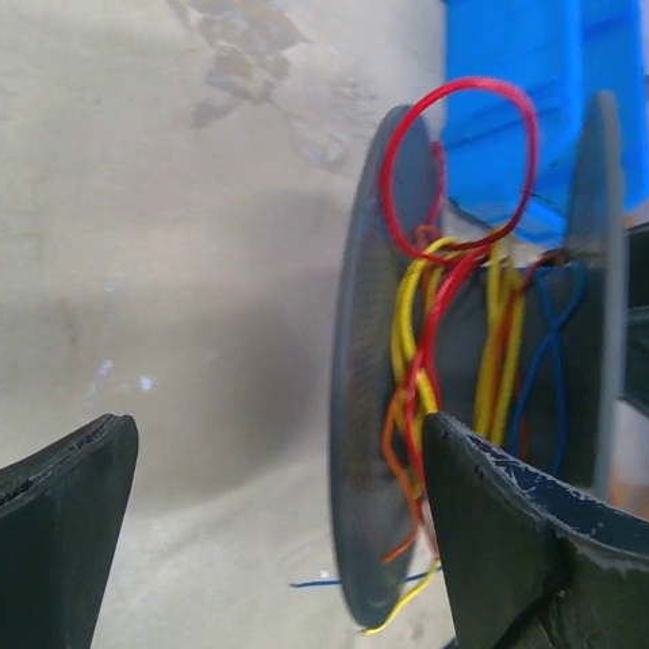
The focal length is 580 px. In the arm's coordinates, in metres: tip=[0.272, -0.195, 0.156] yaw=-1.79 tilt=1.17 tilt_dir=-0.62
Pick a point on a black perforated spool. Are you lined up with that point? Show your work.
Black perforated spool: pixel (368, 500)
Spot straight below the gripper: (63, 429)
Gap right in the picture ≈ 0.039 m
Gap up in the picture ≈ -0.021 m
Picture right, in the arm's axes = (cos(yaw), sin(yaw)) = (cos(-1.79), sin(-1.79)) = (-0.217, -0.976)
Picture up, in the arm's axes = (-sin(yaw), cos(yaw)) = (0.976, -0.217)
Move = gap right × picture right + gap up × picture up = 0.039 × (-0.217, -0.976) + (-0.021) × (0.976, -0.217) = (-0.029, -0.034) m
Goal = tip + move = (0.272, -0.195) + (-0.029, -0.034) = (0.243, -0.229) m
Distance to move = √((-0.029)² + (-0.034)²) = 0.045 m
Lined up (within 0.02 m)? 0.045 ≥ 0.02, so no
